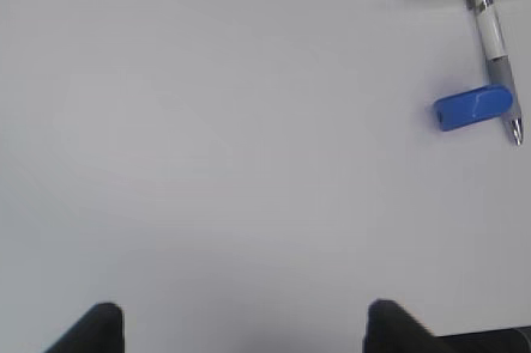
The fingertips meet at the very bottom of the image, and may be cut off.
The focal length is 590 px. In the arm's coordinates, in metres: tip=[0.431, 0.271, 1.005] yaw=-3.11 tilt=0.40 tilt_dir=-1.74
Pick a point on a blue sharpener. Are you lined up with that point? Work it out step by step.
Blue sharpener: pixel (463, 109)
Spot straight below the gripper: (205, 248)
Offset right in the picture ≈ 0.147 m
Offset up in the picture ≈ 0.083 m
Picture right, in the arm's axes = (cos(yaw), sin(yaw)) = (cos(-3.11), sin(-3.11)) = (-1.000, -0.032)
Picture up, in the arm's axes = (-sin(yaw), cos(yaw)) = (0.032, -1.000)
Move = offset right · picture right + offset up · picture up = 0.147 · (-1.000, -0.032) + 0.083 · (0.032, -1.000) = (-0.144, -0.088) m
Target = tip + move = (0.431, 0.271) + (-0.144, -0.088) = (0.287, 0.183) m
Distance to move = √((-0.144)² + (-0.088)²) = 0.169 m
Lined up (within 0.02 m)? 0.169 ≥ 0.02, so no
